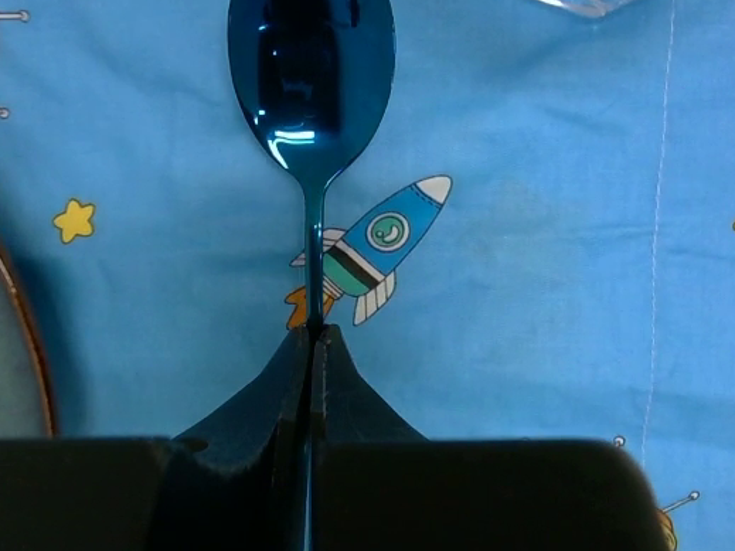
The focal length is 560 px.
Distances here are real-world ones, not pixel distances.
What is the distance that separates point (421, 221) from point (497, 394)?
5.4cm

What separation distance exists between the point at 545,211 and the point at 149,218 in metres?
0.109

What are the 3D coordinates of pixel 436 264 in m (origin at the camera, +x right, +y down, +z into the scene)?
(0.019, -0.003, 0.154)

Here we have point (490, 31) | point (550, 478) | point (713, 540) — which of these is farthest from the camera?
point (713, 540)

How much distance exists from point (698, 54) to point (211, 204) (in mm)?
132

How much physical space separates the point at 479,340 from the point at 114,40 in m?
0.129

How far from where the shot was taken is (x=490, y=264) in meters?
0.154

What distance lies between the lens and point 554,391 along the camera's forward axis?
16.1 cm

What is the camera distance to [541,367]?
160 mm

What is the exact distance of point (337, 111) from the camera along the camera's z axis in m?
0.132

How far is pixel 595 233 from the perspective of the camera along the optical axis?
152 mm

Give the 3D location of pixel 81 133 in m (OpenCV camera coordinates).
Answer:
(-0.079, -0.039, 0.149)

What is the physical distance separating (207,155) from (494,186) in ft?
0.255

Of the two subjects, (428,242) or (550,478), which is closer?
(550,478)

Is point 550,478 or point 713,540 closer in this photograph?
point 550,478

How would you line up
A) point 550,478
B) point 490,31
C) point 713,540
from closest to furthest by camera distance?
1. point 550,478
2. point 490,31
3. point 713,540

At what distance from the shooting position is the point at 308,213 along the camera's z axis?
0.473 ft

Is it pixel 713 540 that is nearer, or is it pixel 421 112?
pixel 421 112

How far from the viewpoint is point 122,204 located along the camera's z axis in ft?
0.501

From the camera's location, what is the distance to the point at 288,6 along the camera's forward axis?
0.124 meters

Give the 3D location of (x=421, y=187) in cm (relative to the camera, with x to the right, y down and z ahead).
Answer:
(1.4, -2.3, 15.0)

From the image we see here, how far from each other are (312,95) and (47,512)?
0.374ft

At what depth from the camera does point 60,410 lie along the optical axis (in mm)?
165
